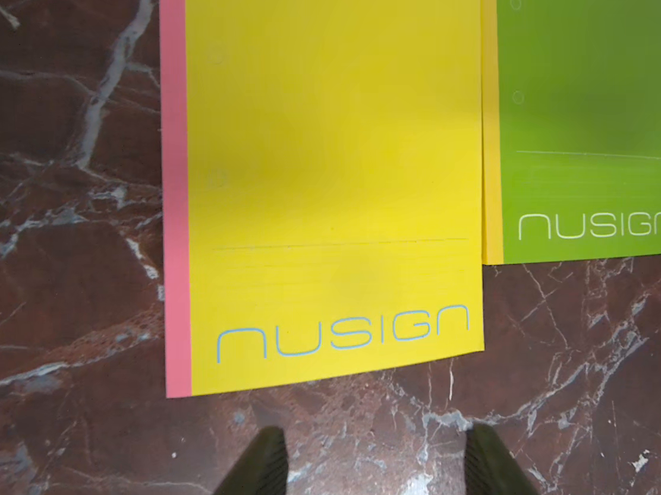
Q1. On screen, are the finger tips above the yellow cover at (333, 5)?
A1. No.

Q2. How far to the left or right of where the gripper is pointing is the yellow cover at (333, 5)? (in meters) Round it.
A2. Left by 0.02 m.

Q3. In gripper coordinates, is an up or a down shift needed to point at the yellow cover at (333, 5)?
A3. Up.

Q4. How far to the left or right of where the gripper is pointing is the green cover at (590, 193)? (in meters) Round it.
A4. Right by 0.12 m.

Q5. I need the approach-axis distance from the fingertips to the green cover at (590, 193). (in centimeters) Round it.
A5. Roughly 15 cm.

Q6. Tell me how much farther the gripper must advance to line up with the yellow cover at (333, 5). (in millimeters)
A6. Roughly 143 mm.

